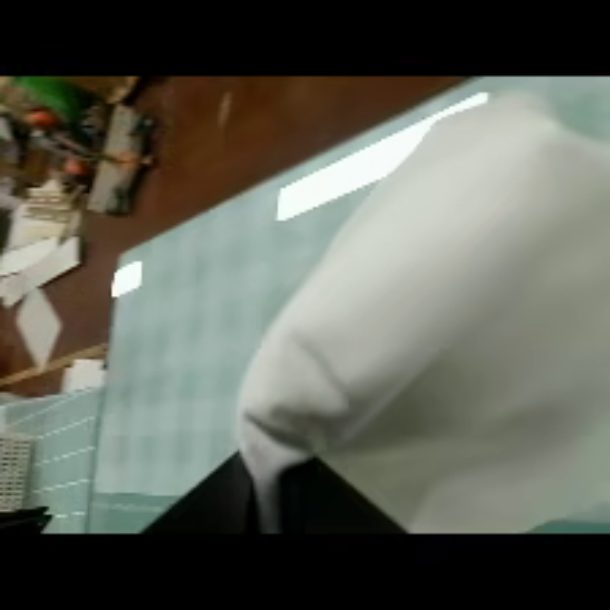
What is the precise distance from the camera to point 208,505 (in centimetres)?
14.5

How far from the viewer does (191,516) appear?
13.8cm
